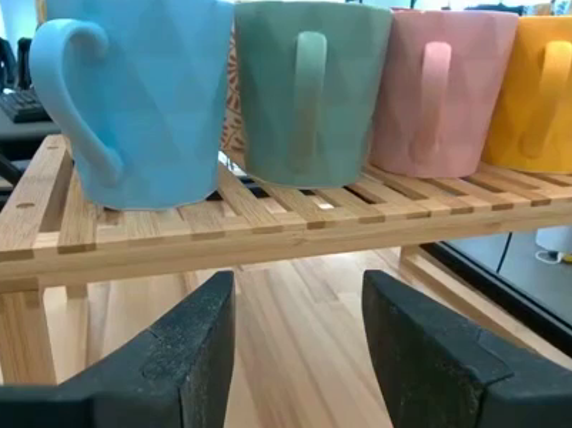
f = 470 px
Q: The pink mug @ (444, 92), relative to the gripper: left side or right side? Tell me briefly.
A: The pink mug @ (444, 92)? right.
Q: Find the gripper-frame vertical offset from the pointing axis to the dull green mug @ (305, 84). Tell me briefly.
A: Move the gripper 3.1 centimeters up.
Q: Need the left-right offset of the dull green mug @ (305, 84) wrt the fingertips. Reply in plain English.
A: Roughly 1.2 centimeters to the right for the dull green mug @ (305, 84).
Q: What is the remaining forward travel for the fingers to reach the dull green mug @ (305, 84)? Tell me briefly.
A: Approx. 14.0 centimeters.
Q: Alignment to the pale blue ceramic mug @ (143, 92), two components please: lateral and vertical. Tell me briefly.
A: Approximately 6.2 centimeters to the left and 3.1 centimeters up.
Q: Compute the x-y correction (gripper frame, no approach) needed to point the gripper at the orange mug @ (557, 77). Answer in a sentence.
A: It's 16.4 centimeters to the right and 3.2 centimeters up in the gripper's frame.
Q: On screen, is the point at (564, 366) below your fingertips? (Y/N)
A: Y.
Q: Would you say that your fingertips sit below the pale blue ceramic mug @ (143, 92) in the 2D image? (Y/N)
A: Y.
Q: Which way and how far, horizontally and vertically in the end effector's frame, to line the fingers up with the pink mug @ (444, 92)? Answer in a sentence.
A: The gripper should go 9.3 centimeters to the right and 2.5 centimeters up.
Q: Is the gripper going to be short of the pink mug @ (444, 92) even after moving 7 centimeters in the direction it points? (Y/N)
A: Y
